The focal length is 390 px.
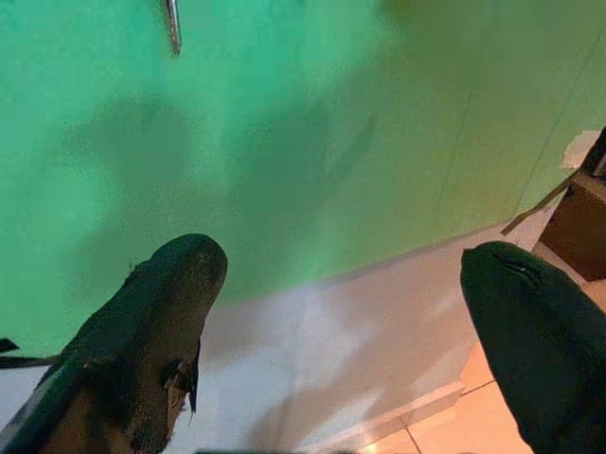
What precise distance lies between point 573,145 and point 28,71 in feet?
1.558

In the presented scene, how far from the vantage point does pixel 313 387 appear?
0.574m

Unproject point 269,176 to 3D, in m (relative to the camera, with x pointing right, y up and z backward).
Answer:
(-0.027, 0.037, -0.288)

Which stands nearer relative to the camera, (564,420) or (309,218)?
(564,420)

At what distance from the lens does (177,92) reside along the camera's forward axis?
0.741ft

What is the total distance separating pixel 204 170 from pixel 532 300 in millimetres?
229

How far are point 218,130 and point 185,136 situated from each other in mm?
21

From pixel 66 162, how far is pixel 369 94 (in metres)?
0.200

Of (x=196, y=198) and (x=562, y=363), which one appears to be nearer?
(x=562, y=363)

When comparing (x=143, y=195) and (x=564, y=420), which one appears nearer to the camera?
(x=564, y=420)

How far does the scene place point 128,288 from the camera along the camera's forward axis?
72 mm

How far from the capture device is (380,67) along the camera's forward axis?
0.860ft

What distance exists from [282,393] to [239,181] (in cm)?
38.3

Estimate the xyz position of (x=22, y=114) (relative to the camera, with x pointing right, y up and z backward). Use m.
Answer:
(-0.153, 0.060, -0.206)

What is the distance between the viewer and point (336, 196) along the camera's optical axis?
326 millimetres

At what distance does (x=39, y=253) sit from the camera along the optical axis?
259 millimetres

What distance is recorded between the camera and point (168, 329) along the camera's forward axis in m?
0.069

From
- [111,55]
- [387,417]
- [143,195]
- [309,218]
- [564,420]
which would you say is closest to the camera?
[564,420]

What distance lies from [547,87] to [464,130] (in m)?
0.087

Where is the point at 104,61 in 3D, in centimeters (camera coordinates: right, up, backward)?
(-10.7, 8.7, -20.3)

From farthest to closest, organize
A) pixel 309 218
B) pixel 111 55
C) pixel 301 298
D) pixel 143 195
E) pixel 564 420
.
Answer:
pixel 301 298 → pixel 309 218 → pixel 143 195 → pixel 111 55 → pixel 564 420

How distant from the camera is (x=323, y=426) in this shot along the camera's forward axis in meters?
0.719

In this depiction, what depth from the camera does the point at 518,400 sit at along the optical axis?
2.93 inches
